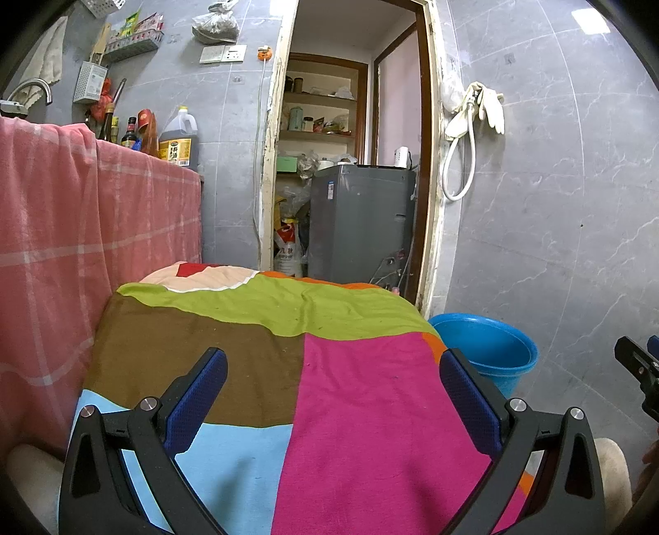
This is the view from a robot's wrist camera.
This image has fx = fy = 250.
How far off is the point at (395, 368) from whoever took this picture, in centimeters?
25.6 centimeters.

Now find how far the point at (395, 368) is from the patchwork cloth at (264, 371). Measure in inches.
Straight line: 5.4 inches.

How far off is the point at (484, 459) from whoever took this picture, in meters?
It's about 0.130 meters away.

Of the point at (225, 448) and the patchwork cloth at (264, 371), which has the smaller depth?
Going with the point at (225, 448).

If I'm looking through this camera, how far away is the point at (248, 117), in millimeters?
Depth: 711 millimeters.

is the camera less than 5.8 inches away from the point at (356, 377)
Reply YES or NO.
NO

